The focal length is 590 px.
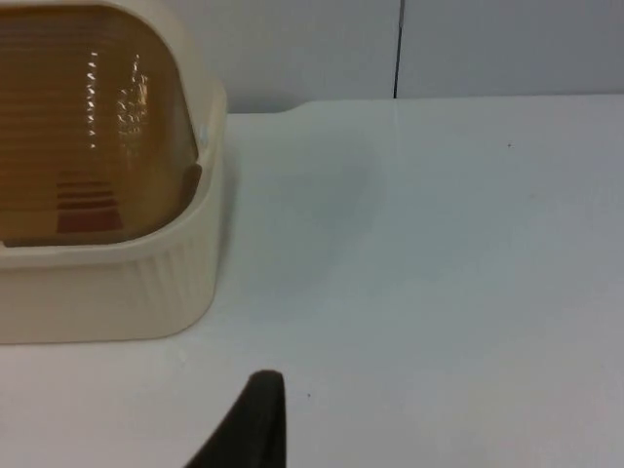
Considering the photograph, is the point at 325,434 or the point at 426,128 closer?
the point at 325,434

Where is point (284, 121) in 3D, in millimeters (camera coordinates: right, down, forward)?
(-35, -170, 777)

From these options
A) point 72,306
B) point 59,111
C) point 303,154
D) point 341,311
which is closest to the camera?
point 59,111

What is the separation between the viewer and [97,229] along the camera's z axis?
42.7 centimetres

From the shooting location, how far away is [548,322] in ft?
1.74

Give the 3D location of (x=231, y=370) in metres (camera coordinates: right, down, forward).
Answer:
(-0.067, 0.101, 0.504)

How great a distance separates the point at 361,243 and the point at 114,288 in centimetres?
25.2

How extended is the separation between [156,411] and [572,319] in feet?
1.20

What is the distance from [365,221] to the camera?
2.071ft

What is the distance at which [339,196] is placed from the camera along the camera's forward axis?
0.66 meters

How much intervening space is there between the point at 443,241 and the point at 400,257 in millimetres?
51

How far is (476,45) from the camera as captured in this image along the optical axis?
2.448ft

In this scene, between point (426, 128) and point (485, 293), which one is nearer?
point (485, 293)

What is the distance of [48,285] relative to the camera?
1.510 feet

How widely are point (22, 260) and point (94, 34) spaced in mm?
170

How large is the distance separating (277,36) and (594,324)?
0.49m

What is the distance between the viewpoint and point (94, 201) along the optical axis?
0.42 m

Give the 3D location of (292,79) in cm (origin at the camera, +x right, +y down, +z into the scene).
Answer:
(-2.3, -22.6, 78.4)

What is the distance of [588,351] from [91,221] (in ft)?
1.35

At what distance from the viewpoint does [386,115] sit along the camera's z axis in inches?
30.72

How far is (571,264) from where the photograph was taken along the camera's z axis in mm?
578

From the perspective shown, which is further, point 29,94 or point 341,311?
point 341,311

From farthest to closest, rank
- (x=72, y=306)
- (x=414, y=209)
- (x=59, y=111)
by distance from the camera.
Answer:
(x=414, y=209) → (x=72, y=306) → (x=59, y=111)
